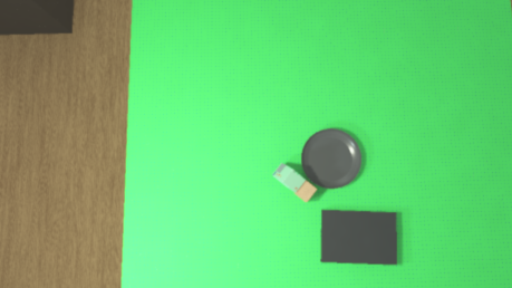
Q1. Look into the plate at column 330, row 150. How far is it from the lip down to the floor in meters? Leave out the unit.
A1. 0.019

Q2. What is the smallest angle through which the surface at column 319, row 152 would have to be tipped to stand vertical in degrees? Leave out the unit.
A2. 90

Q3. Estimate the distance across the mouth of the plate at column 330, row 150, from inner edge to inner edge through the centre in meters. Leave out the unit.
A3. 0.154

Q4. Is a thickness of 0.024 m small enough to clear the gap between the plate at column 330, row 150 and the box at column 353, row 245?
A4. yes

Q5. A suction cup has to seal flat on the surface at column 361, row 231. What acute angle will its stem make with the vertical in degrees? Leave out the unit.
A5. 0

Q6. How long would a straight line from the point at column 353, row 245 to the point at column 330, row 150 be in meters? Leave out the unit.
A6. 0.245

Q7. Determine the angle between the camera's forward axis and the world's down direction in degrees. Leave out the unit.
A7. 8

